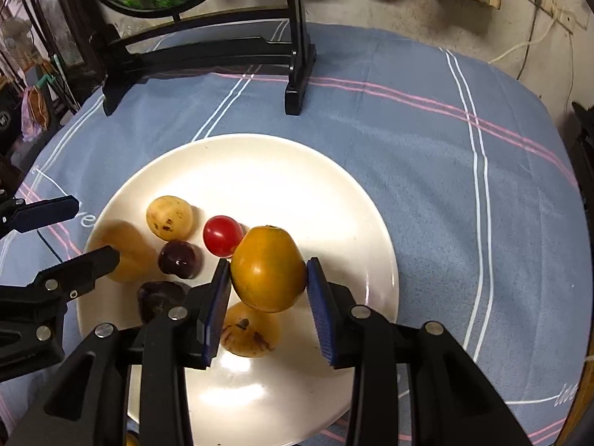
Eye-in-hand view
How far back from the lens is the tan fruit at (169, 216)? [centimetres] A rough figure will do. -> around 18 centimetres
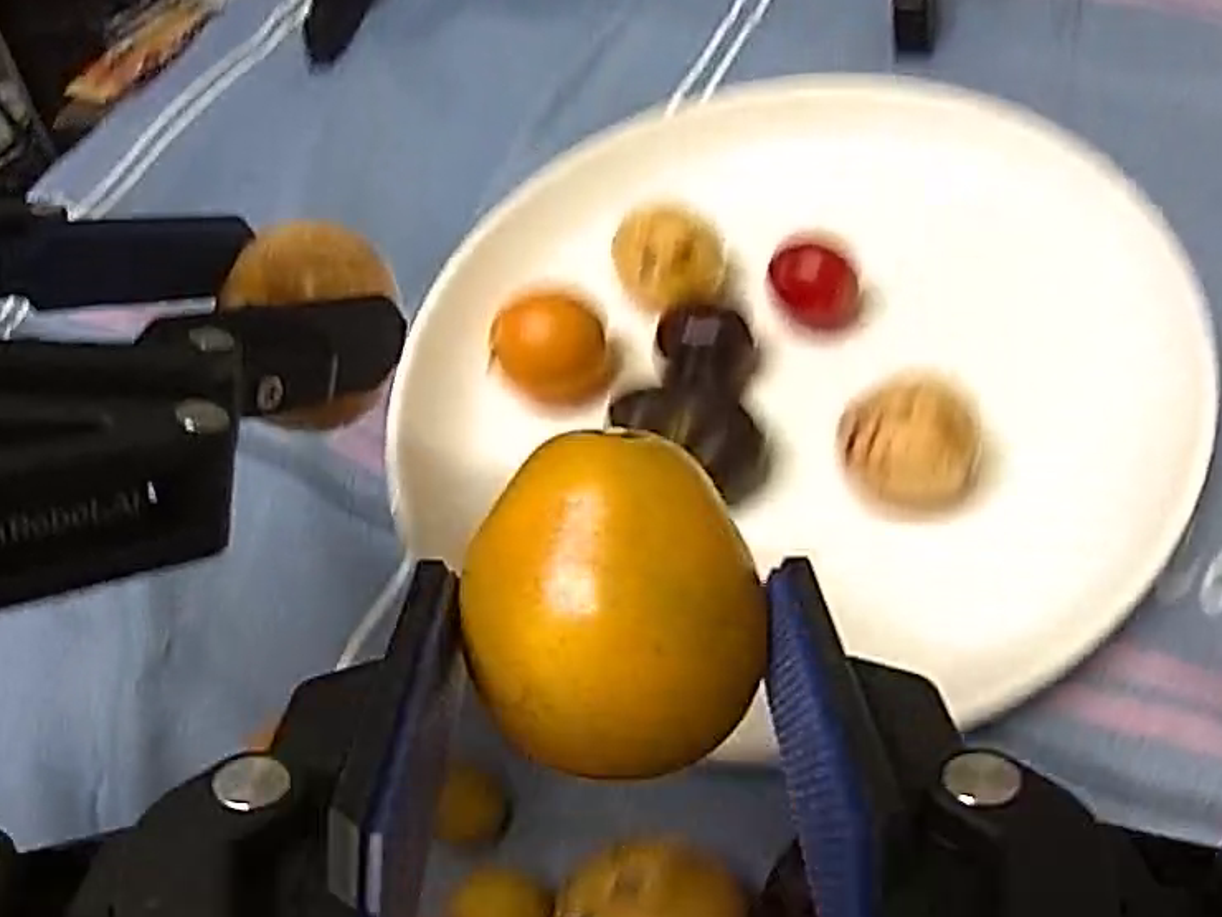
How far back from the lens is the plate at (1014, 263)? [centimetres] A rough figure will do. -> around 32 centimetres
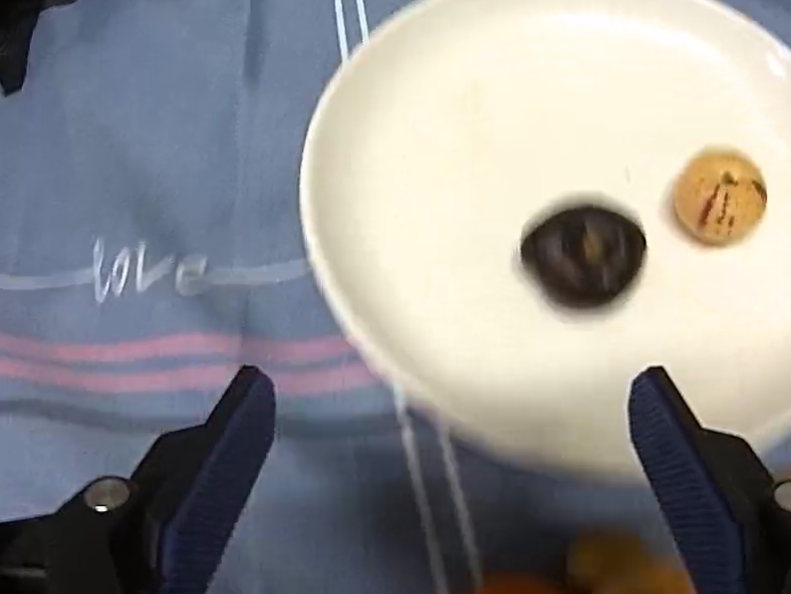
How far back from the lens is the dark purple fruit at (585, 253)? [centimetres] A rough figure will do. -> around 22 centimetres
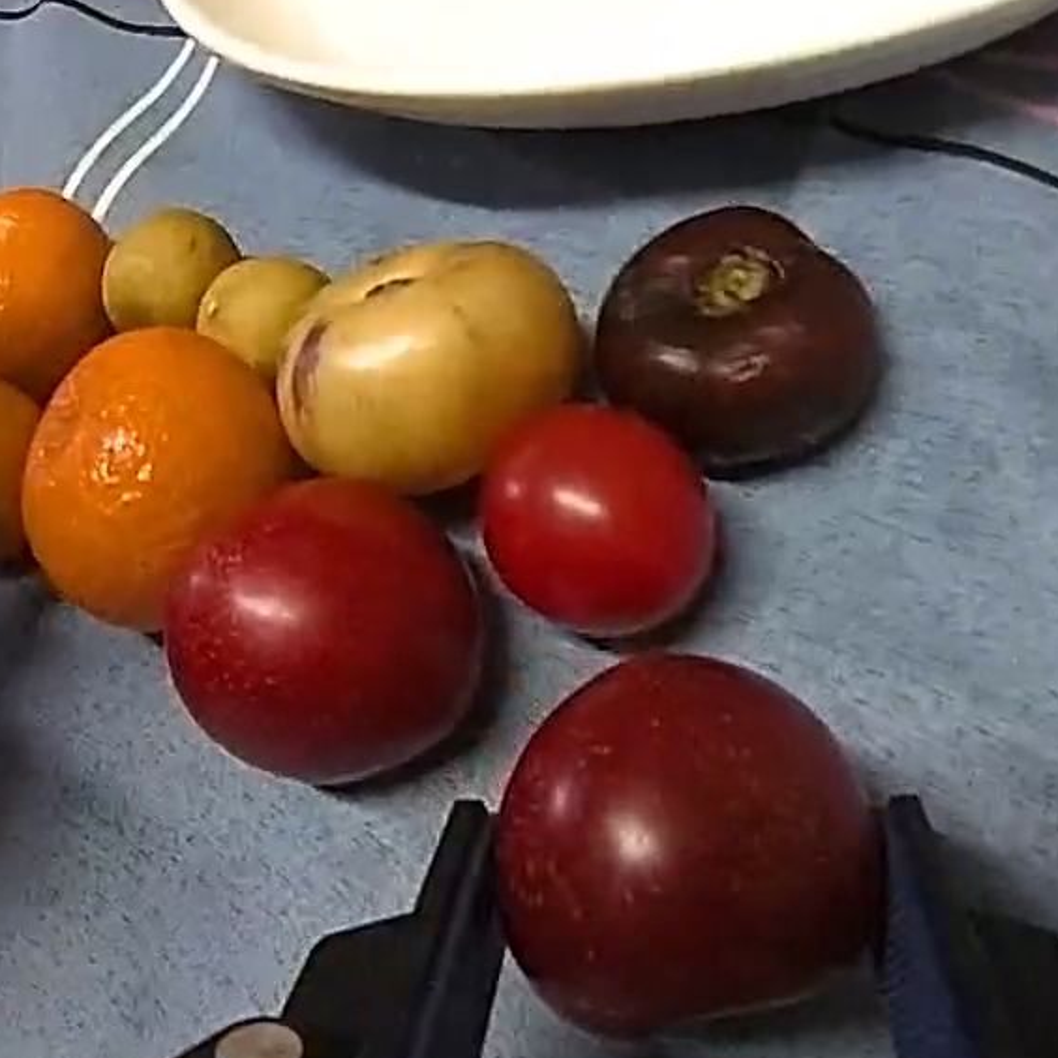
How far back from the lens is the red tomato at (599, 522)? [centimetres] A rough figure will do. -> around 14 centimetres
